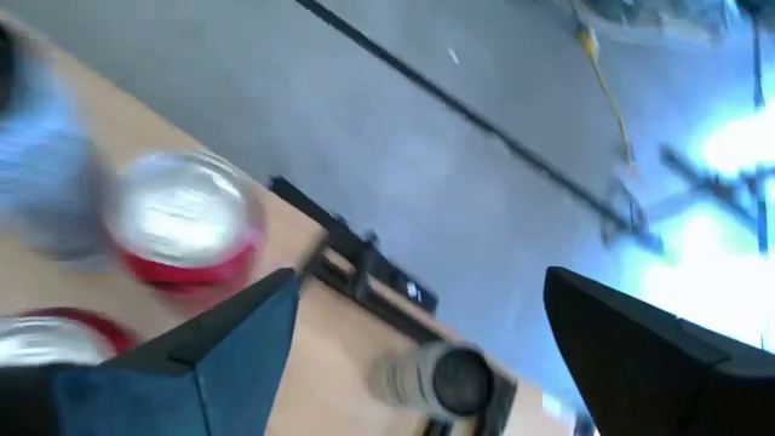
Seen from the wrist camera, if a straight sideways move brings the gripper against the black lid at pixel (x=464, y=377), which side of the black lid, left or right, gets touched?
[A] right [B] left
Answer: B
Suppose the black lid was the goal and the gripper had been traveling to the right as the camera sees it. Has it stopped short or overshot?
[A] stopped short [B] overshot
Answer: A
